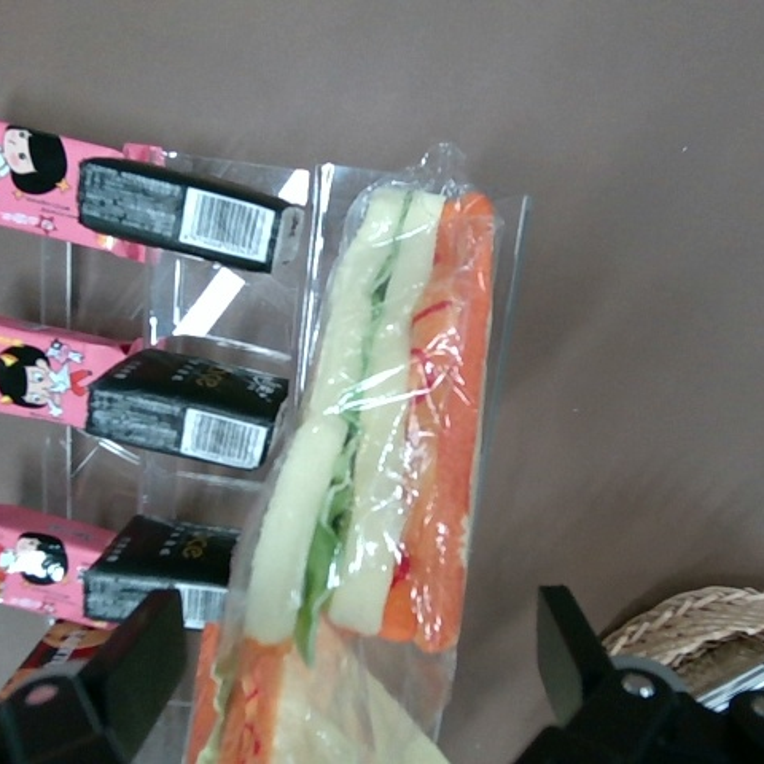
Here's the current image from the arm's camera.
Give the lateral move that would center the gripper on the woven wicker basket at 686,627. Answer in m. 0.183 m to the right
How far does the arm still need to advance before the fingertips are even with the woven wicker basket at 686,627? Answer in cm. 20.8 cm
